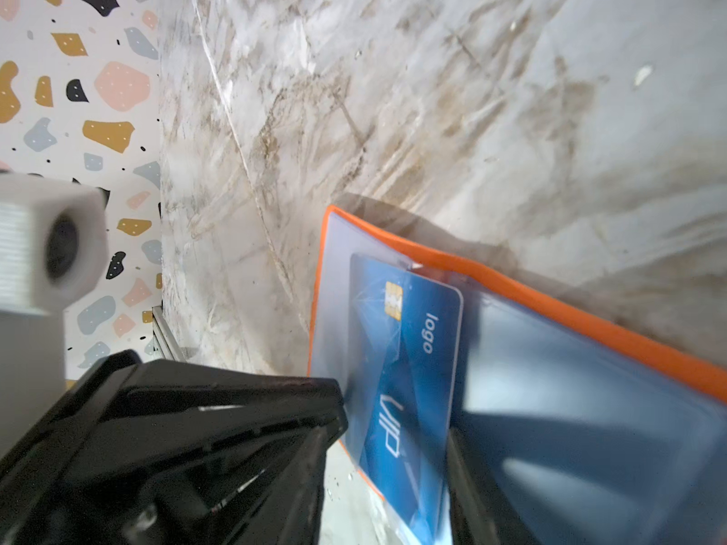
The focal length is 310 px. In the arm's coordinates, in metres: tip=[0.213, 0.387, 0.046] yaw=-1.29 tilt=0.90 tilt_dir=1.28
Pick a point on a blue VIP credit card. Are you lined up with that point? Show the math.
Blue VIP credit card: pixel (410, 377)
Going straight down, the gripper lands at: (410, 430)
Error right in the picture: about 0.001 m
Error up in the picture: about 0.017 m
Picture right, in the arm's axes = (cos(yaw), sin(yaw)) = (cos(-1.29), sin(-1.29)) = (0.277, -0.961)
Picture up, in the arm's axes = (-sin(yaw), cos(yaw)) = (0.961, 0.277)
Move = error right * picture right + error up * picture up = 0.001 * (0.277, -0.961) + 0.017 * (0.961, 0.277) = (0.017, 0.004) m
Goal = tip + move = (0.213, 0.387) + (0.017, 0.004) = (0.230, 0.391) m
Length of the move = sqrt(0.017^2 + 0.004^2) = 0.017 m
Lined up (within 0.02 m)? 0.017 < 0.02, so yes
